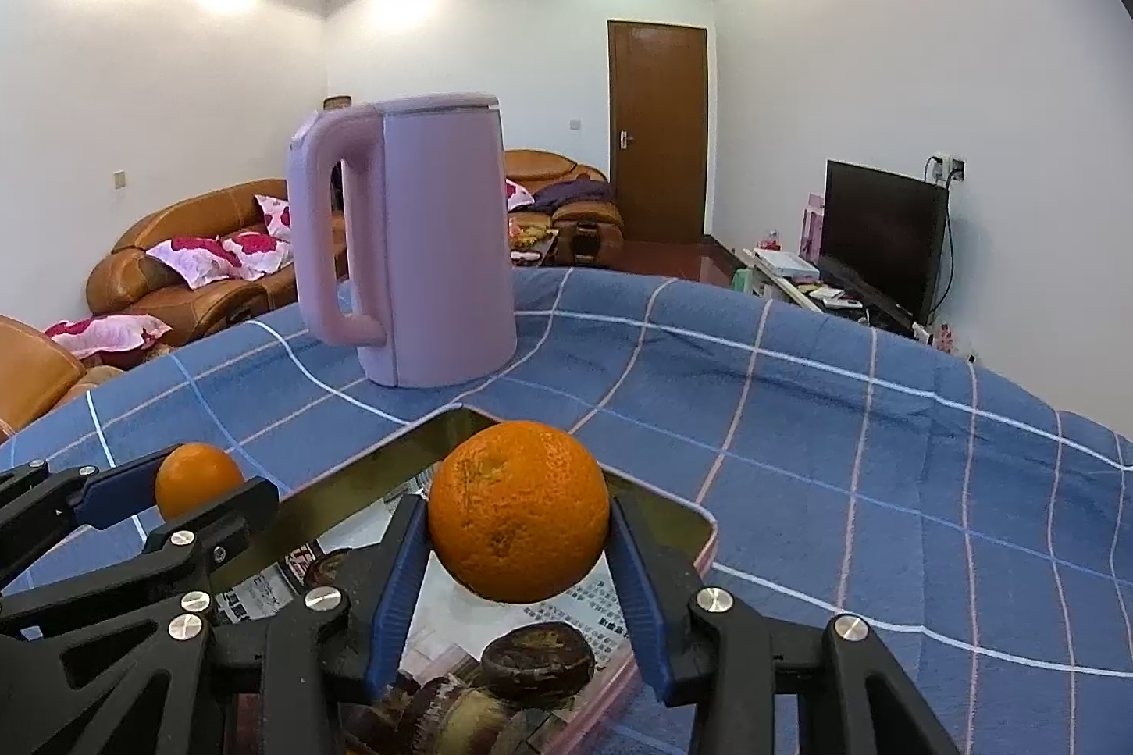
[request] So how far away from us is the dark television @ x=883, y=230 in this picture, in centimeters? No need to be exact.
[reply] 124 centimeters, roughly.
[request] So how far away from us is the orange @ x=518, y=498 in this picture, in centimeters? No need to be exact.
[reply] 10 centimeters, roughly.
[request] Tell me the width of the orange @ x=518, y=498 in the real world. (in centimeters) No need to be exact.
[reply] I'd estimate 4 centimeters.
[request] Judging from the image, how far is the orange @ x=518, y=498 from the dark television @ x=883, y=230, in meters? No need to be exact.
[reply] Straight line: 1.80 meters.
